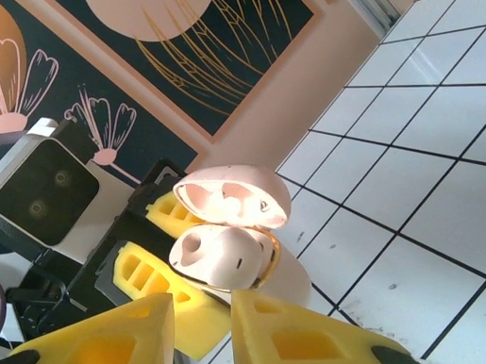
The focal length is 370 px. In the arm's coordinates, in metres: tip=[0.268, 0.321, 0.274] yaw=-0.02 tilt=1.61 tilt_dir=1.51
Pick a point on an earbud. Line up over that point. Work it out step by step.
Earbud: at (219, 256)
Spot straight below the gripper: below the picture
Gap right in the picture ~ 0.004 m
Gap up in the picture ~ 0.023 m
Picture right, in the arm's axes = (cos(yaw), sin(yaw)) = (cos(-0.02), sin(-0.02)) = (1.000, -0.020)
Picture up, in the arm's axes = (-sin(yaw), cos(yaw)) = (0.020, 1.000)
Move = gap right * picture right + gap up * picture up = 0.004 * (1.000, -0.020) + 0.023 * (0.020, 1.000) = (0.004, 0.023) m
Target = tip + move = (0.268, 0.321) + (0.004, 0.023) = (0.272, 0.344) m
Distance to move = sqrt(0.004**2 + 0.023**2) = 0.023 m
Lined up already (within 0.02 m)? 0.023 >= 0.02, so no
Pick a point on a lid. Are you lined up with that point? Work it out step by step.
Lid: at (238, 196)
Spot straight below the gripper: below the picture
Gap right in the picture ~ 0.016 m
Gap up in the picture ~ 0.045 m
Picture right, in the arm's axes = (cos(yaw), sin(yaw)) = (cos(-0.02), sin(-0.02)) = (1.000, -0.020)
Picture up, in the arm's axes = (-sin(yaw), cos(yaw)) = (0.020, 1.000)
Move = gap right * picture right + gap up * picture up = 0.016 * (1.000, -0.020) + 0.045 * (0.020, 1.000) = (0.017, 0.045) m
Target = tip + move = (0.268, 0.321) + (0.017, 0.045) = (0.285, 0.366) m
Distance to move = sqrt(0.017**2 + 0.045**2) = 0.048 m
Lined up (within 0.02 m)? 0.048 >= 0.02, so no
